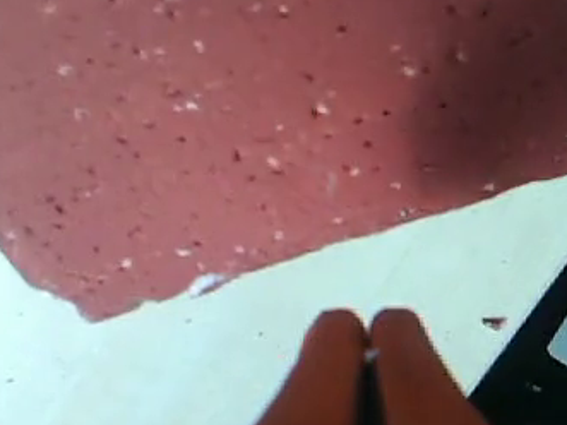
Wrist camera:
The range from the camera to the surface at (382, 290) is 23.2 centimetres.
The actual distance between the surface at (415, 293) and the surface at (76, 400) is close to 9.4 centimetres.
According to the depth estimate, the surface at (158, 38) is 13.4 centimetres from the camera.
